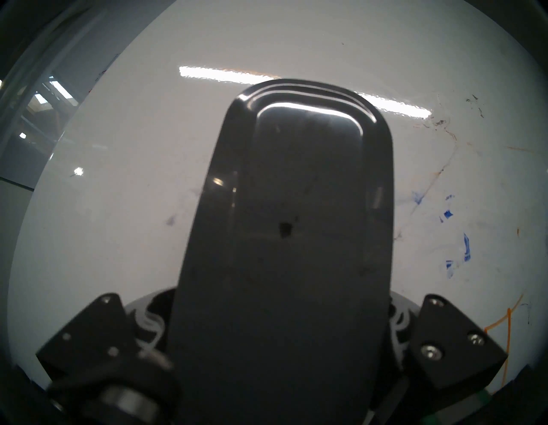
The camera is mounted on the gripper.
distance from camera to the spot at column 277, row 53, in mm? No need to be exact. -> 212 mm
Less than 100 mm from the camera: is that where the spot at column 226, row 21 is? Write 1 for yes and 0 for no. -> 0
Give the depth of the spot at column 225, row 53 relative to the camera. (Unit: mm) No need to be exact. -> 216 mm
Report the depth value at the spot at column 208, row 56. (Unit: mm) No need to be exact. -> 216 mm
